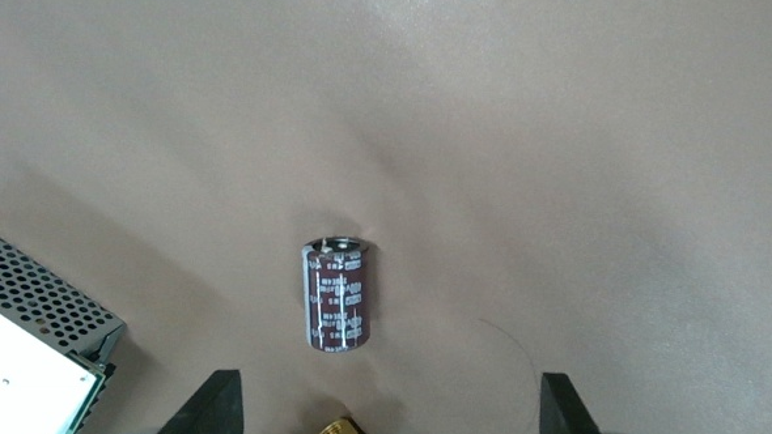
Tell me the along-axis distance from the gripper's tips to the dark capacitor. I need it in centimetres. roughly 5.9 centimetres
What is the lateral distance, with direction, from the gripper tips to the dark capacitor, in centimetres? 2.7 centimetres to the left
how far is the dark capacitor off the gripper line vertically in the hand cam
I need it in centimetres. 2.0 centimetres up
